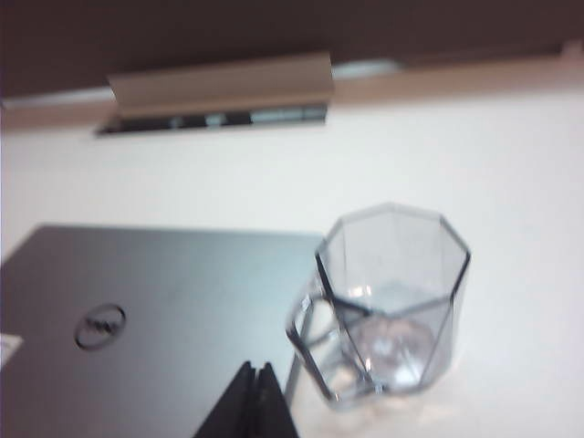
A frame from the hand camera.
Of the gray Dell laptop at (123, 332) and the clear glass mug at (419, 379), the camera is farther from the gray Dell laptop.
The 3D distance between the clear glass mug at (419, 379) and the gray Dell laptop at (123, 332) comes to 218 millimeters.
